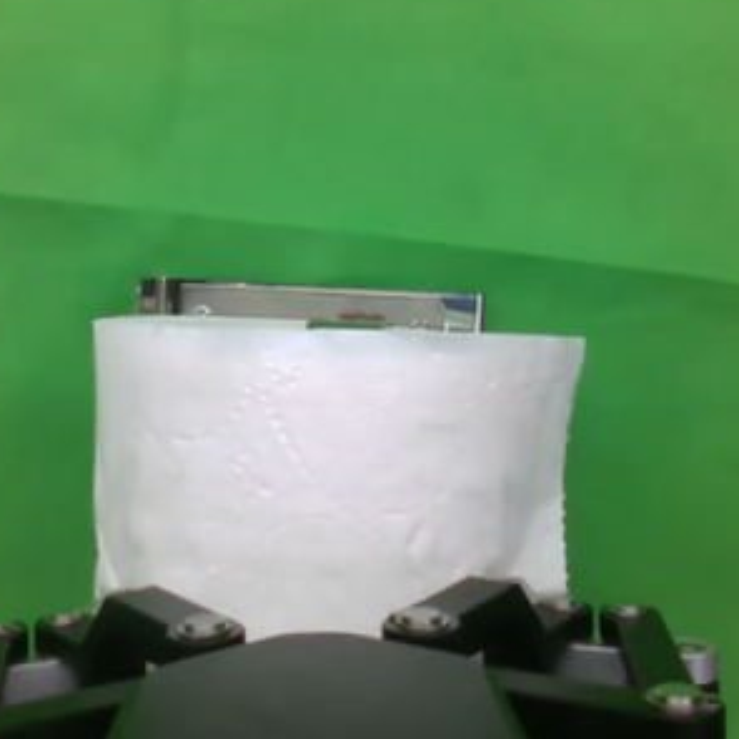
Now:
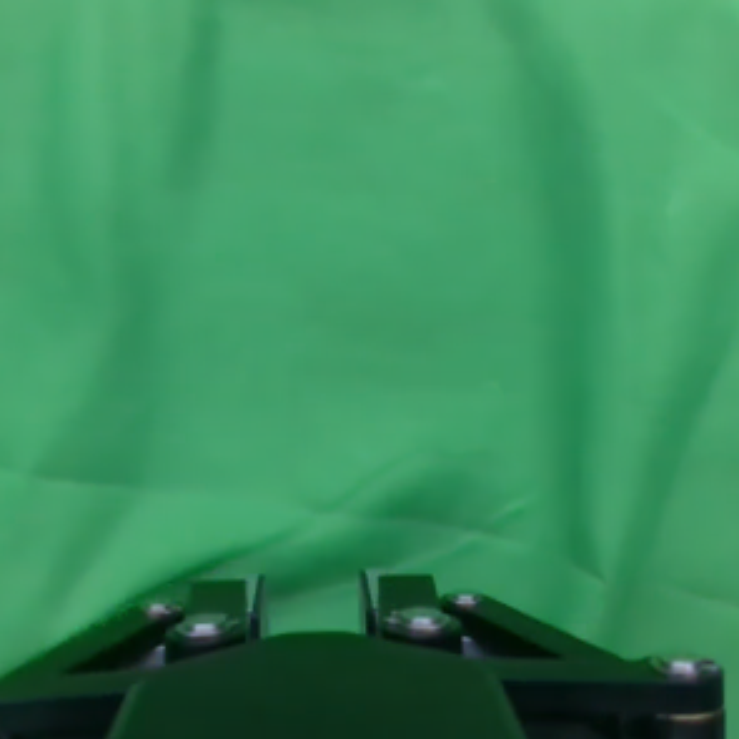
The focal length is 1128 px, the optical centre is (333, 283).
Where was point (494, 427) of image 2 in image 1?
out of view
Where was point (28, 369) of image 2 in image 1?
out of view
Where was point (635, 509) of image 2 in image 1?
out of view
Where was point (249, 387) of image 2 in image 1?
out of view
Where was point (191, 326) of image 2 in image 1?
out of view
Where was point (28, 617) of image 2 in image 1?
out of view
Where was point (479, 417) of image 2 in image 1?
out of view
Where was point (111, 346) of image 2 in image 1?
out of view
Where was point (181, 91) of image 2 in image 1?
out of view
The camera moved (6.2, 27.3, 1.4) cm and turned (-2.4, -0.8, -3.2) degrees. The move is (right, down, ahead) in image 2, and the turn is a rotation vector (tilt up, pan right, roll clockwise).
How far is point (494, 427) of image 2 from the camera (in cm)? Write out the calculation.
Same point in image 1: out of view, so can't triangulate
Estimated depth ≈ 33.3 cm
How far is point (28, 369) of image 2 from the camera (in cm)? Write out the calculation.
Same point in image 1: out of view, so can't triangulate
Estimated depth ≈ 33.2 cm
